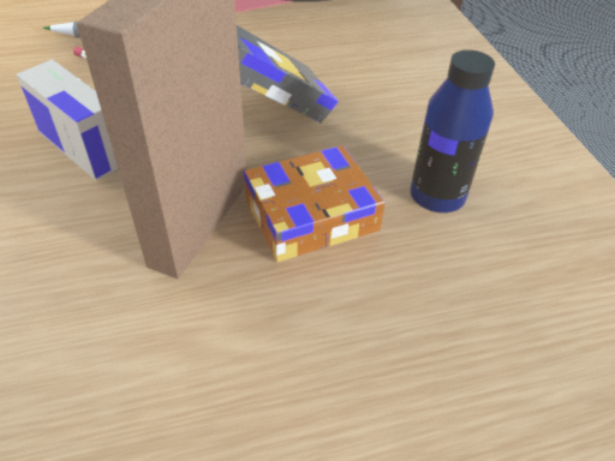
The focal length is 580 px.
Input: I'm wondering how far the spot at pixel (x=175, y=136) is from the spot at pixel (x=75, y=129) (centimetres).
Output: 14
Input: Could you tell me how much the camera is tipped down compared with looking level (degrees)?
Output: 47
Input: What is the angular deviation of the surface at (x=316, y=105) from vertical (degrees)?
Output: 0
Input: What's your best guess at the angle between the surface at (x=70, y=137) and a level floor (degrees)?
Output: 90
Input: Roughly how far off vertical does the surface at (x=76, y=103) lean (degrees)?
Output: 90
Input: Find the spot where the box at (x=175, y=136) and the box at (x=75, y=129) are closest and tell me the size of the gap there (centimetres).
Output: 8
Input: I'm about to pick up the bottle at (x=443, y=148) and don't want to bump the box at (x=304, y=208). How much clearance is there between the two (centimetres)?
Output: 4
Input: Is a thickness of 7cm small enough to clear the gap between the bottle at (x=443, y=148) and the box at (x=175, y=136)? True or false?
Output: true
